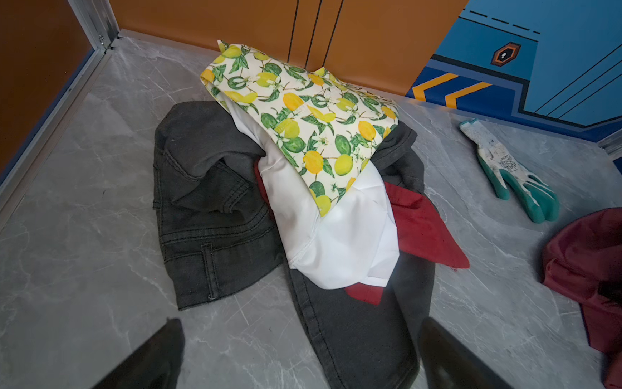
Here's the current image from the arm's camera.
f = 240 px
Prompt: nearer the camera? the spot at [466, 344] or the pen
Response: There isn't a pen in this view.

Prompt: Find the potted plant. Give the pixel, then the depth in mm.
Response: I don't see a potted plant.

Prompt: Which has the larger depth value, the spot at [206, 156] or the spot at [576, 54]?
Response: The spot at [576, 54]

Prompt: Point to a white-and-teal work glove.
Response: [506, 165]

